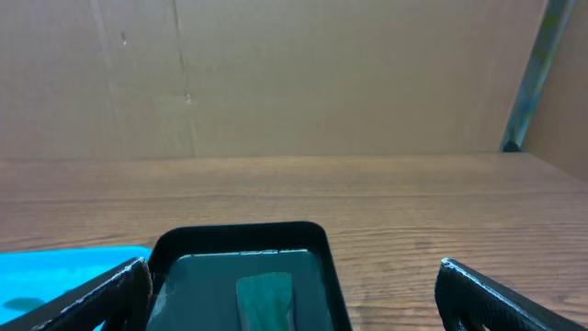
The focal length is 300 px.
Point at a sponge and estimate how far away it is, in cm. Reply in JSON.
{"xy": [266, 299], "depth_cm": 27.0}
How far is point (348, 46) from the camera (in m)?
0.558
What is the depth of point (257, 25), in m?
0.536
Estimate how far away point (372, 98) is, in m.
0.602
